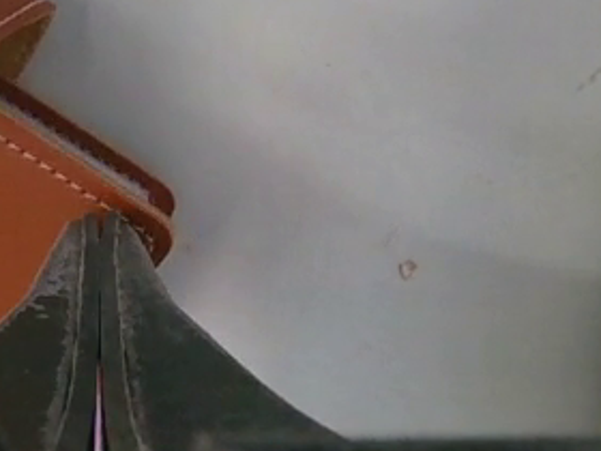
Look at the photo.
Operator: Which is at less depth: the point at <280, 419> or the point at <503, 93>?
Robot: The point at <280, 419>.
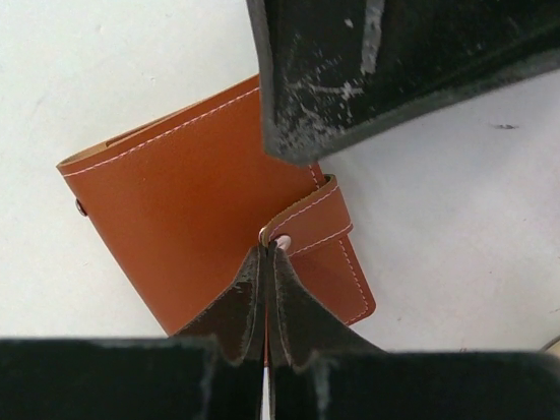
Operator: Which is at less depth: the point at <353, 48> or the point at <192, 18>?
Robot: The point at <353, 48>.
